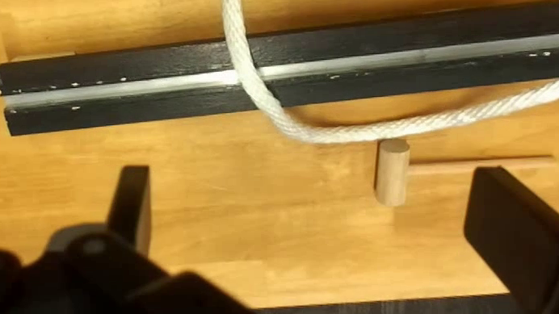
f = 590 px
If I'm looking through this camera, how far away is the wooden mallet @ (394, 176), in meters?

approximately 0.606 meters

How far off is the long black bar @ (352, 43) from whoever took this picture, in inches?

approximately 20.1 inches

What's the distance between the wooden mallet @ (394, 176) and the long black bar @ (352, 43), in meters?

approximately 0.159 meters

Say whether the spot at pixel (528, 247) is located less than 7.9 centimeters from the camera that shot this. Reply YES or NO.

NO

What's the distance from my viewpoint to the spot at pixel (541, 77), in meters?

approximately 0.540 meters

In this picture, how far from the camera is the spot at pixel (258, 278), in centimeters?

approximately 69.3 centimeters

